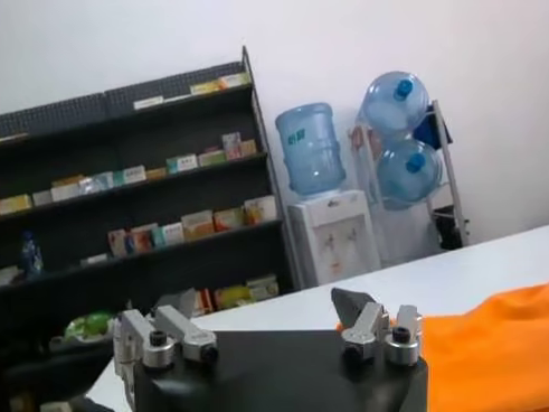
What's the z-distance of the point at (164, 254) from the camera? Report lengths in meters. 1.84 m
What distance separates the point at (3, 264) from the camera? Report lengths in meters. 1.76 m
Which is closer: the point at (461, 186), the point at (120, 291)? The point at (120, 291)
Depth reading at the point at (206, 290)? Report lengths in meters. 1.82 m
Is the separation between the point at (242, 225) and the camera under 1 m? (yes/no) No
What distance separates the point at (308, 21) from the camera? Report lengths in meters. 1.95 m
